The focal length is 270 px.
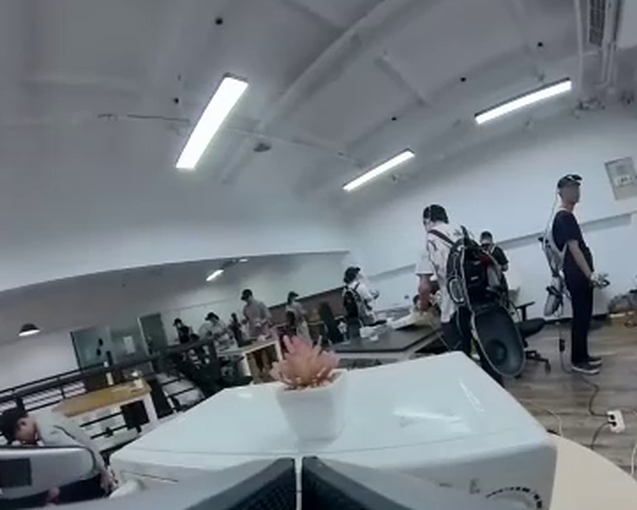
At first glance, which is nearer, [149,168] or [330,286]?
[149,168]

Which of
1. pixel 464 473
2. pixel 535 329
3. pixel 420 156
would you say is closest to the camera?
pixel 464 473

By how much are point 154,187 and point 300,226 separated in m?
2.590

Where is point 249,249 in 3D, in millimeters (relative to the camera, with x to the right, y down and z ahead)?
(-1084, -106, 4202)

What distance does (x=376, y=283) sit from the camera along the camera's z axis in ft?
17.549

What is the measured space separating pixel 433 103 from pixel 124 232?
14.295 ft

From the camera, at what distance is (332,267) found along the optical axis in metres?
5.840

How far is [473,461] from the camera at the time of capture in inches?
4.50

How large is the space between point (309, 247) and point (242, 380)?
9.593ft

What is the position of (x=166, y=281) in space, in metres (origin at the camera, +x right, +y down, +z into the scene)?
(-2.955, 0.405, 4.752)

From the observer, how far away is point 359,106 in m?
3.464

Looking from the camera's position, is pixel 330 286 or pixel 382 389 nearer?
pixel 382 389

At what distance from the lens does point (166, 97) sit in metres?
2.540

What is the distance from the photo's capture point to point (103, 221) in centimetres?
278.0

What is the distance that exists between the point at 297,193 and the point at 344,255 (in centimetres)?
168.4

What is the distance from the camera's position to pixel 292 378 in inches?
7.24

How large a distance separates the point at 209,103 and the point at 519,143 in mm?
4211

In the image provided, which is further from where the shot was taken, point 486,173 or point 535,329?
point 486,173

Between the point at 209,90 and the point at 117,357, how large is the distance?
14.593 feet

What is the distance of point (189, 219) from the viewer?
11.849 ft

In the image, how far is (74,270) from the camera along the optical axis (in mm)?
2416

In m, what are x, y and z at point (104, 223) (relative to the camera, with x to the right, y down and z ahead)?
(-2.585, -0.533, 2.792)

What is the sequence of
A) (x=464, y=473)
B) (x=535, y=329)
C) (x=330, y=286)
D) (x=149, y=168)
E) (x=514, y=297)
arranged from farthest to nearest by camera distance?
1. (x=330, y=286)
2. (x=514, y=297)
3. (x=149, y=168)
4. (x=535, y=329)
5. (x=464, y=473)
